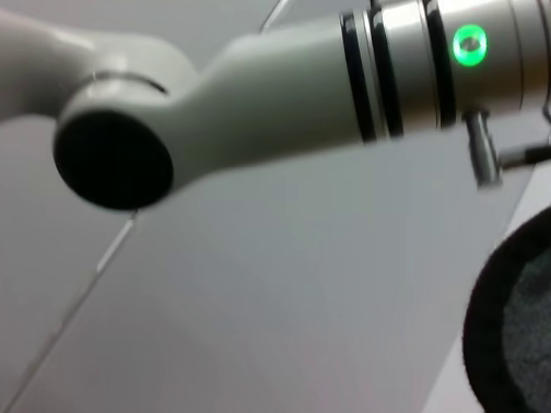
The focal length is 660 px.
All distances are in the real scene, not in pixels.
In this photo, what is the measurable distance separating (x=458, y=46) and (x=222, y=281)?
0.394 metres

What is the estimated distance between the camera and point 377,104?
29.6cm

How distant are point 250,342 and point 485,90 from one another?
413mm

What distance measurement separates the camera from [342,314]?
0.690m

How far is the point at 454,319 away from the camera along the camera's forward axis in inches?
29.86

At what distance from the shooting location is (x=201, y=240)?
62.1 centimetres

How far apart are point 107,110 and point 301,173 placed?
377mm

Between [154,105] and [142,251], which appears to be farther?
[142,251]

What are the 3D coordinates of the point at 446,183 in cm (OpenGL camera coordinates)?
(19.9, 2.7, -76.0)

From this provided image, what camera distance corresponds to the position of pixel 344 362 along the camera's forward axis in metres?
0.690

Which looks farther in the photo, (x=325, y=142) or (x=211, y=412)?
(x=211, y=412)

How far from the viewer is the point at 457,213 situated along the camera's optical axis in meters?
0.766

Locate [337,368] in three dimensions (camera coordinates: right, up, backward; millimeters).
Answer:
(64, -167, -685)

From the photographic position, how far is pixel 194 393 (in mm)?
615

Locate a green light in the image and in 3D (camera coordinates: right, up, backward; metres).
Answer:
[470, 45], at (0.085, 0.070, -0.284)

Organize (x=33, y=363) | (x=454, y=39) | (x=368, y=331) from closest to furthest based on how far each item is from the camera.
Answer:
(x=454, y=39)
(x=33, y=363)
(x=368, y=331)

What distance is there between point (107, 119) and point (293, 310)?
39.3cm

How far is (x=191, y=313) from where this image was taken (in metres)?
0.616
